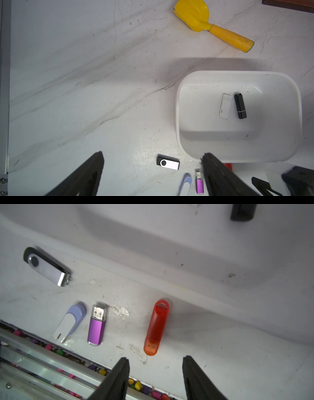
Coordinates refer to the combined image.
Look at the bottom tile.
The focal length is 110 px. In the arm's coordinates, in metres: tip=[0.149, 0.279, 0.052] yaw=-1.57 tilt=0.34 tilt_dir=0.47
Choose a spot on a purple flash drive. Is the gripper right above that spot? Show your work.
Purple flash drive: at (97, 326)
Where the gripper would land: (160, 342)
Error right in the picture ≈ -0.079 m
Error up in the picture ≈ 0.013 m
Picture right, in the arm's axes = (cos(yaw), sin(yaw)) = (cos(-1.57), sin(-1.57)) = (0.001, -1.000)
Picture up, in the arm's axes = (-sin(yaw), cos(yaw)) = (1.000, 0.001)
Move = error right × picture right + error up × picture up = -0.079 × (0.001, -1.000) + 0.013 × (1.000, 0.001) = (0.013, 0.079) m
Goal = tip + move = (0.149, 0.279) + (0.013, 0.079) = (0.162, 0.358) m
Length of the move = √(0.013² + 0.079²) = 0.080 m
Lined up (within 0.02 m)? 0.080 ≥ 0.02, so no
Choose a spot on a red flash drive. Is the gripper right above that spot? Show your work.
Red flash drive: at (157, 328)
Where the gripper would land: (160, 342)
Error right in the picture ≈ -0.004 m
Error up in the picture ≈ 0.017 m
Picture right, in the arm's axes = (cos(yaw), sin(yaw)) = (cos(-1.57), sin(-1.57)) = (0.001, -1.000)
Picture up, in the arm's axes = (-sin(yaw), cos(yaw)) = (1.000, 0.001)
Move = error right × picture right + error up × picture up = -0.004 × (0.001, -1.000) + 0.017 × (1.000, 0.001) = (0.017, 0.004) m
Goal = tip + move = (0.149, 0.279) + (0.017, 0.004) = (0.166, 0.283) m
Length of the move = √(0.017² + 0.004²) = 0.017 m
Lined up (within 0.02 m)? 0.017 < 0.02, so yes
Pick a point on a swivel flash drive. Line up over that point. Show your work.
Swivel flash drive: at (47, 266)
Where the gripper would land: (160, 342)
Error right in the picture ≈ -0.134 m
Error up in the picture ≈ 0.080 m
Picture right, in the arm's axes = (cos(yaw), sin(yaw)) = (cos(-1.57), sin(-1.57)) = (0.001, -1.000)
Picture up, in the arm's axes = (-sin(yaw), cos(yaw)) = (1.000, 0.001)
Move = error right × picture right + error up × picture up = -0.134 × (0.001, -1.000) + 0.080 × (1.000, 0.001) = (0.080, 0.134) m
Goal = tip + move = (0.149, 0.279) + (0.080, 0.134) = (0.229, 0.413) m
Length of the move = √(0.080² + 0.134²) = 0.156 m
Lined up before moving (within 0.02 m)? 0.156 ≥ 0.02, so no
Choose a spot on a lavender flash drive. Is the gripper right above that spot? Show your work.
Lavender flash drive: at (69, 323)
Where the gripper would land: (160, 342)
Error right in the picture ≈ -0.115 m
Error up in the picture ≈ 0.015 m
Picture right, in the arm's axes = (cos(yaw), sin(yaw)) = (cos(-1.57), sin(-1.57)) = (0.001, -1.000)
Picture up, in the arm's axes = (-sin(yaw), cos(yaw)) = (1.000, 0.001)
Move = error right × picture right + error up × picture up = -0.115 × (0.001, -1.000) + 0.015 × (1.000, 0.001) = (0.015, 0.115) m
Goal = tip + move = (0.149, 0.279) + (0.015, 0.115) = (0.164, 0.394) m
Length of the move = √(0.015² + 0.115²) = 0.116 m
Lined up (within 0.02 m)? 0.116 ≥ 0.02, so no
